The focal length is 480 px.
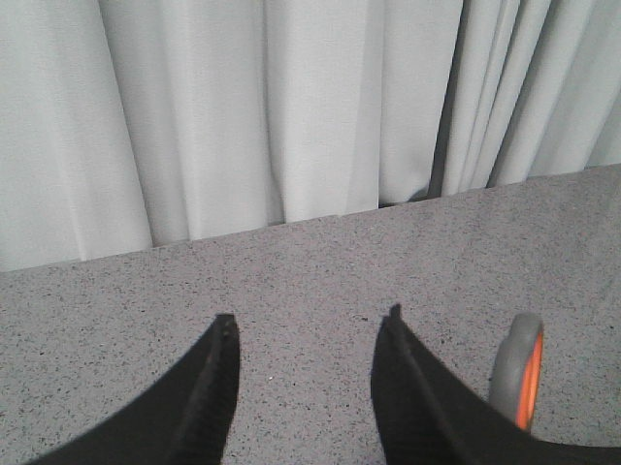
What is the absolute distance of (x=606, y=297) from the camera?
1.697 ft

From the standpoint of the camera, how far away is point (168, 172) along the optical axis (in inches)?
19.47

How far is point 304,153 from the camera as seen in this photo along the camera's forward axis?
0.534 metres

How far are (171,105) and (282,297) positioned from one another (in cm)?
21.2

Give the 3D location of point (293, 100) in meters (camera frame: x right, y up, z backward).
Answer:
(-0.018, 0.117, -0.496)

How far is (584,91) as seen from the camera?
0.698 m

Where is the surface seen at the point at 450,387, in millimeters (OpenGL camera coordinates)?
(24, -30, -82)

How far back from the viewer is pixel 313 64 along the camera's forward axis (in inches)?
18.68

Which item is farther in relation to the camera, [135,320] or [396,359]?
[135,320]

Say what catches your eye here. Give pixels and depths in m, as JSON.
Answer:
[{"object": "white curtain", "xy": [244, 107], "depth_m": 0.471}]

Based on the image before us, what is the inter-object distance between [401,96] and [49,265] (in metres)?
0.430

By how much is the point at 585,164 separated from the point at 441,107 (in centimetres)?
31.5

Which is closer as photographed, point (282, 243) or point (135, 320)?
point (135, 320)

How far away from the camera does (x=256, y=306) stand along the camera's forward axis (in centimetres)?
46.1

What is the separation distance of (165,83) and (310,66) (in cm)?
14.0

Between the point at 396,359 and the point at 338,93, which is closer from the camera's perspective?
the point at 396,359

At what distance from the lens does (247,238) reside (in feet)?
1.787

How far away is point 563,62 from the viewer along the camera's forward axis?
630mm
